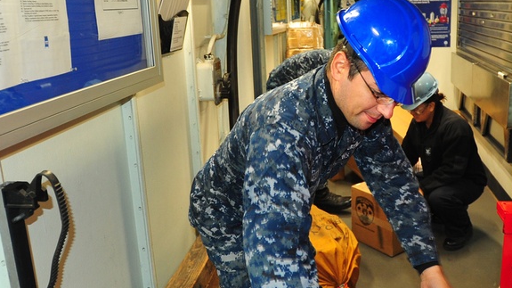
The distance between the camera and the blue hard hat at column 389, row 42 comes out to 3.5 ft.
